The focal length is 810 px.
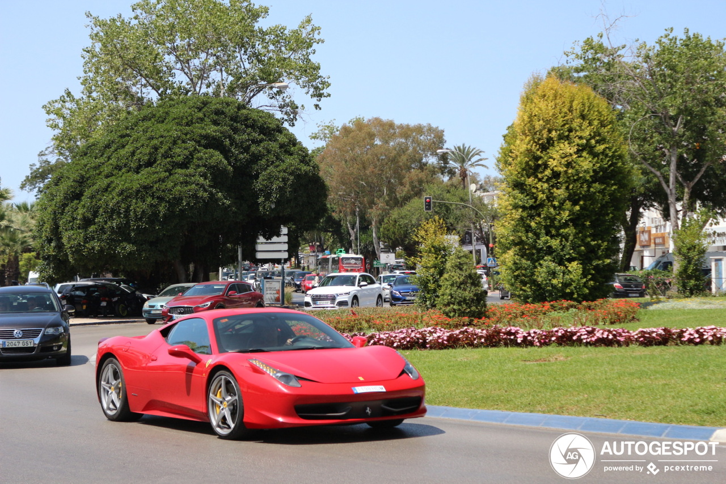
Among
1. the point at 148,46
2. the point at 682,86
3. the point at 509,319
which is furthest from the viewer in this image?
the point at 148,46

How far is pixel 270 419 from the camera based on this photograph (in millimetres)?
7500

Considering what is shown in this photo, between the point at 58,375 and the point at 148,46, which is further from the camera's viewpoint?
the point at 148,46

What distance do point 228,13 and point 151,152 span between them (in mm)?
14119

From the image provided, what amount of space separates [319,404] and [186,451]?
4.36 feet

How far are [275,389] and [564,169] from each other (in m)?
17.9

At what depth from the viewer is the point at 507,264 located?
24.4 m

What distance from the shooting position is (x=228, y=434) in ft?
26.2

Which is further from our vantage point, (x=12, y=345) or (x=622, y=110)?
(x=622, y=110)

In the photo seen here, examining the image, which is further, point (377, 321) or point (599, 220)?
point (599, 220)

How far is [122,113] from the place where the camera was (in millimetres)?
47531

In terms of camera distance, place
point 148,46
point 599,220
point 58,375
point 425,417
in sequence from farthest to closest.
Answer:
1. point 148,46
2. point 599,220
3. point 58,375
4. point 425,417

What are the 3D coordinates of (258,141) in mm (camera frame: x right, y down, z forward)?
(-5596, -5354, 43344)

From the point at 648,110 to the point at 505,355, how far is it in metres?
26.7

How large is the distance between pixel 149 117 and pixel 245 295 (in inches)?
612

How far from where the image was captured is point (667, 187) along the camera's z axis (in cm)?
4247

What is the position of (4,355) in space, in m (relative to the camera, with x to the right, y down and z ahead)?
(-7.01, 2.22, 15.83)

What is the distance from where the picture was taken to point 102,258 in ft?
127

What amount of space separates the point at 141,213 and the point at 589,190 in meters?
21.0

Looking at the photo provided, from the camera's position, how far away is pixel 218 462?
7023 mm

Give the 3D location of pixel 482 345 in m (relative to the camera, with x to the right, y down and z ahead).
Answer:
(2.34, 2.03, 15.91)

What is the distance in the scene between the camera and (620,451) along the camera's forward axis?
23.8 ft

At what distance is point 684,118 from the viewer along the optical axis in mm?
36969
